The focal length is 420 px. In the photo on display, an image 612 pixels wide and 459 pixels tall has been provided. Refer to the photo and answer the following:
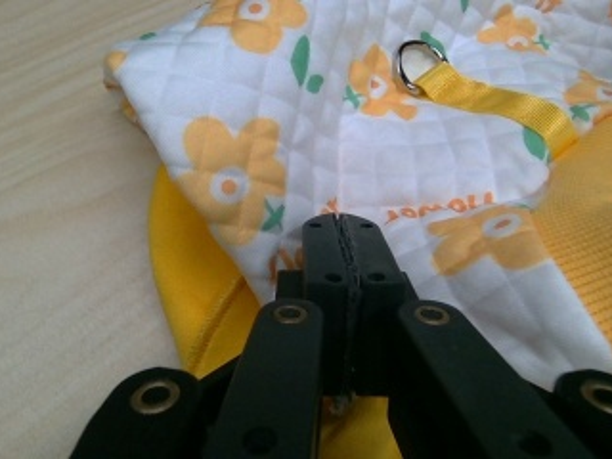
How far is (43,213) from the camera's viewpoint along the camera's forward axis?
122mm

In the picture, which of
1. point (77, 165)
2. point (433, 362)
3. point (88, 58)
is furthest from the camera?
point (88, 58)

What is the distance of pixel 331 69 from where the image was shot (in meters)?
0.116

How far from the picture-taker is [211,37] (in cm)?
9.7

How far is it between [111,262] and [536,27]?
7.07 inches

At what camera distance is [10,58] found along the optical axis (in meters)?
0.149

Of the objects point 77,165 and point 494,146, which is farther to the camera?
point 77,165

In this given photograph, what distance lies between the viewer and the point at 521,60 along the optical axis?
0.151 metres

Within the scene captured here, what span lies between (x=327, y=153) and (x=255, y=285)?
40mm

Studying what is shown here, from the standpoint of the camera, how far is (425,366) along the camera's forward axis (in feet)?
0.199

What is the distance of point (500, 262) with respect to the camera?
89 millimetres

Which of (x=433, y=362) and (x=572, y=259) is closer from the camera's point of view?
(x=433, y=362)

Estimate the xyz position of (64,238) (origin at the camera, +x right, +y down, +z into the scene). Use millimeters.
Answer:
(-70, 3, 119)

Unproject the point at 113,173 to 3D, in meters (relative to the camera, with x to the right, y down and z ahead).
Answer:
(-0.061, -0.018, 0.131)

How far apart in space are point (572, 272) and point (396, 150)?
0.165ft

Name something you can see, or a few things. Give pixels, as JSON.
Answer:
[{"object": "small metal ring", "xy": [414, 65]}]

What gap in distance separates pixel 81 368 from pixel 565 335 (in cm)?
11.1

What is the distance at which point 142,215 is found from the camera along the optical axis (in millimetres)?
125
